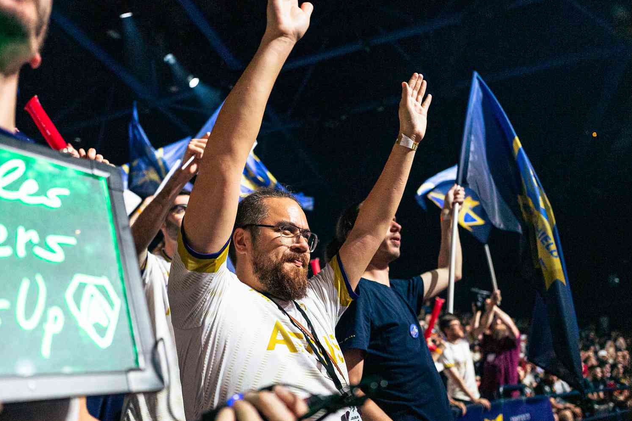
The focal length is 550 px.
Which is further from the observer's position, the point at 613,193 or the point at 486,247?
the point at 613,193

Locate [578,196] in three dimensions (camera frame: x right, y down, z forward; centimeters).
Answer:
(632, -33, 1354)

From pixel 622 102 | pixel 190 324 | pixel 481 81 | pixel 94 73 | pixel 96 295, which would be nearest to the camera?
pixel 96 295

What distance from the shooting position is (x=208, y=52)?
25.9ft

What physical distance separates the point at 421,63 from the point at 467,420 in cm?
634

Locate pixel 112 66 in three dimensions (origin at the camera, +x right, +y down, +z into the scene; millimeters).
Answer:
(-2796, -1970, 7501)

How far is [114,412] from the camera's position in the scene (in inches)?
89.4

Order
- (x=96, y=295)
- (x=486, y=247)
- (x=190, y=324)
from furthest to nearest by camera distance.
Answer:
(x=486, y=247)
(x=190, y=324)
(x=96, y=295)

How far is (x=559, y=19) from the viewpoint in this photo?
8.46 m

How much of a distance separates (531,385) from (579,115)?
5.74 meters

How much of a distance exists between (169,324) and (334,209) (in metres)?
11.3

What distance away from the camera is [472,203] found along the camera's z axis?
5.08 meters

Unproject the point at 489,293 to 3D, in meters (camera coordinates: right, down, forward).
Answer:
(3.47, 1.67, 11.02)

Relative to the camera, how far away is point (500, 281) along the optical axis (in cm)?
1682

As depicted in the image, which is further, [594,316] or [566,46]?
[594,316]

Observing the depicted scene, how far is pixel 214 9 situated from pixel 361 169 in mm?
5442

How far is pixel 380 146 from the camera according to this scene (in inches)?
451

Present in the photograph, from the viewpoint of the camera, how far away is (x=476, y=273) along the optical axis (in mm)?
16130

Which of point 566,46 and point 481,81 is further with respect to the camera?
point 566,46

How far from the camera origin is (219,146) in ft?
4.26

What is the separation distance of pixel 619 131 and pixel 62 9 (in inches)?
427

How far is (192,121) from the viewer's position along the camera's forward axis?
9.69 metres

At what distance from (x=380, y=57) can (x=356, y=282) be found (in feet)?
25.3
